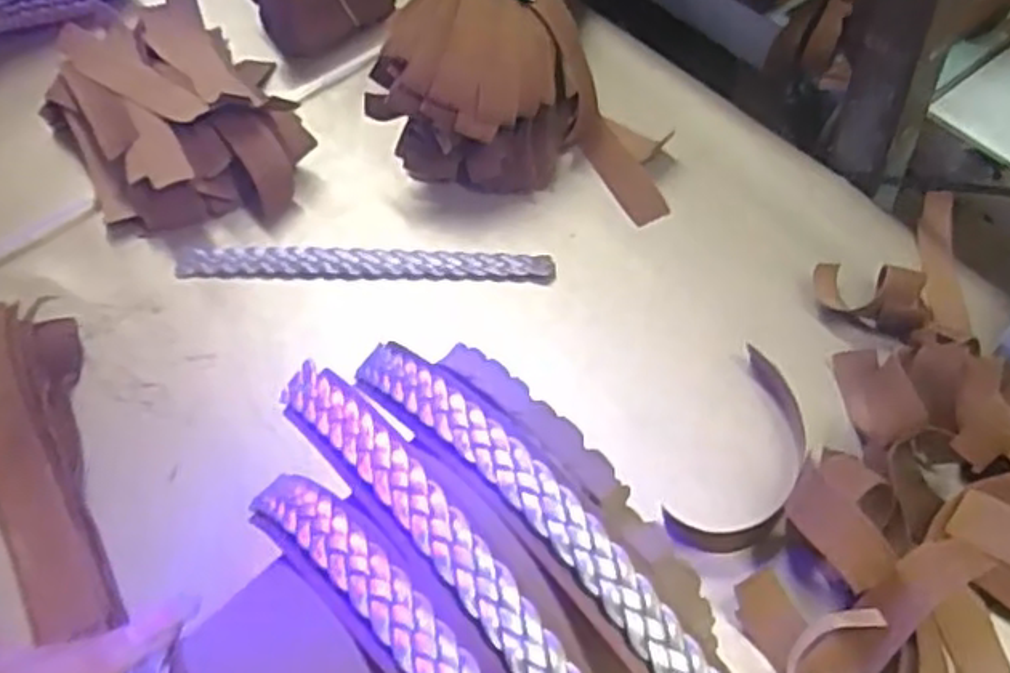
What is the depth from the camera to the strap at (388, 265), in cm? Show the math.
Edges: (176, 260), (554, 267)
Real size across the view ≈ 17.2 cm
Apparent size = √((554 - 176)² + (267 - 260)²) = 378 px
Focal length ≈ 940 px
Depth = focal length · real size / apparent size = 940 · 17.2 / 378 = 42.8 cm
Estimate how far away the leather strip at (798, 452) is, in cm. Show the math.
Edges: (776, 364), (683, 545)
Real size across the view ≈ 7.8 cm
Apparent size = √((776 - 683)² + (545 - 364)²) = 203 px
Depth = focal length · real size / apparent size = 940 · 7.8 / 203 = 36.1 cm
